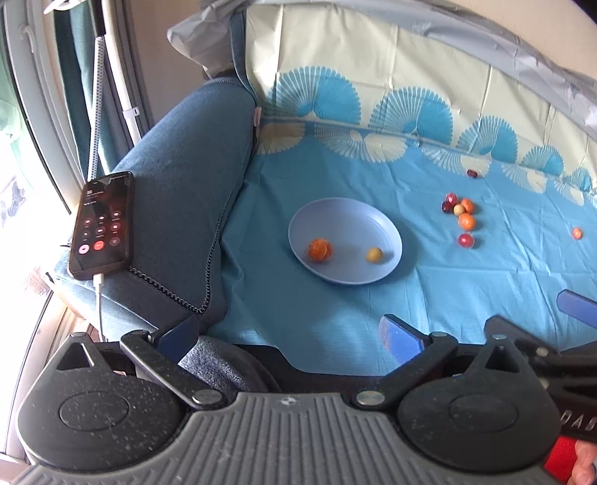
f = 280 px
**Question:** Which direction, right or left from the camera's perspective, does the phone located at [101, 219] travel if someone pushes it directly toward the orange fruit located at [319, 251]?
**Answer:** Right.

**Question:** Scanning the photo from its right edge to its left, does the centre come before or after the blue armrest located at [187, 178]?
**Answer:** Before.

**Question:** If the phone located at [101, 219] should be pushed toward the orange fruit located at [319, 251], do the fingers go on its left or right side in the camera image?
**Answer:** Left.

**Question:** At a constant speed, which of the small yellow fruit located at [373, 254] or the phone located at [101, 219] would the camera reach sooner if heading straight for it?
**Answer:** The phone.

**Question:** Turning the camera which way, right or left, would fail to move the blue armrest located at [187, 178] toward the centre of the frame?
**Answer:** Right.

